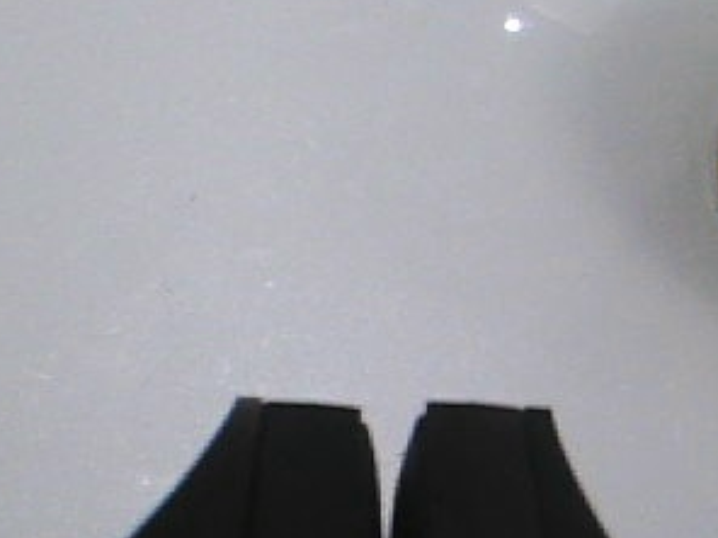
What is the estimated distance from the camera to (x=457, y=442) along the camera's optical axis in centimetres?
10.8

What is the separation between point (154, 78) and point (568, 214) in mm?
182

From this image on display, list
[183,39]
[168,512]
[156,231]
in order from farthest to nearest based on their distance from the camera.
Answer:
1. [183,39]
2. [156,231]
3. [168,512]

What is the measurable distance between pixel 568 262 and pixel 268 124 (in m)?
0.13

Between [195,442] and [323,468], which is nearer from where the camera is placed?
[323,468]

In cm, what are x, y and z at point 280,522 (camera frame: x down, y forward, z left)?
(2.0, 9.6, 0.6)

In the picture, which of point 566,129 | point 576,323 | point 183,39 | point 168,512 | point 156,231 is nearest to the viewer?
point 168,512

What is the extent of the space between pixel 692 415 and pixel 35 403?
0.684 ft

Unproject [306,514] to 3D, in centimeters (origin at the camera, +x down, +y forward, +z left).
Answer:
(2.0, 9.7, 0.4)

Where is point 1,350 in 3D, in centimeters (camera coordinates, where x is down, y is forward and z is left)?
(2.6, 39.6, 11.7)

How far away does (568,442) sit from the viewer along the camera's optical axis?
0.37 meters

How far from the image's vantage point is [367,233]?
43.3 cm

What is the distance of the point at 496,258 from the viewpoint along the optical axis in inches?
16.73

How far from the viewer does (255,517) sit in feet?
0.31

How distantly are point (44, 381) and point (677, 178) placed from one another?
9.60 inches

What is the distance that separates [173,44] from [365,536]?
1.440 ft

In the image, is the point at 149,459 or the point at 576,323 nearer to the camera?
the point at 149,459

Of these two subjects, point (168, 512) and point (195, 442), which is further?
point (195, 442)

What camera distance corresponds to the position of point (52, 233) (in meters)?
0.43

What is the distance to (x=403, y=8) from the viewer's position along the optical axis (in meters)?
0.53

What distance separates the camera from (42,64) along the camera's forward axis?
1.640 ft

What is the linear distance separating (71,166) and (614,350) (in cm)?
21.5

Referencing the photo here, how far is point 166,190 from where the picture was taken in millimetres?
448
